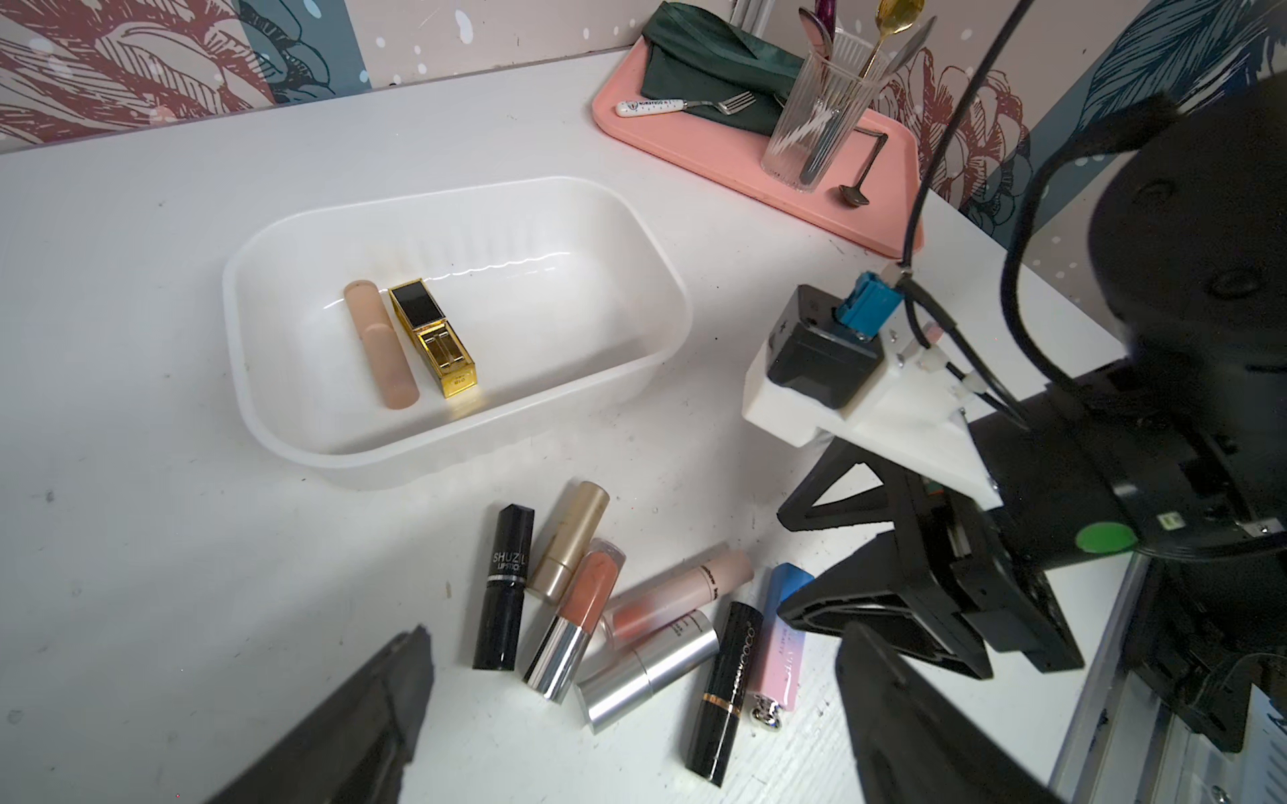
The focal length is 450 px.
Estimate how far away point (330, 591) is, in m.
0.23
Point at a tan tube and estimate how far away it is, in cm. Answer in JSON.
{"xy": [386, 358], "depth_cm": 27.9}
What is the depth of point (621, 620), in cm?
24.3
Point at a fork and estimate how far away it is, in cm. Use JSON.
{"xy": [632, 107], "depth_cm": 49.3}
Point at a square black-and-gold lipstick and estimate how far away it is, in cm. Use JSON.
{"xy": [431, 333], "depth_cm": 28.8}
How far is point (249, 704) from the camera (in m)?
0.20
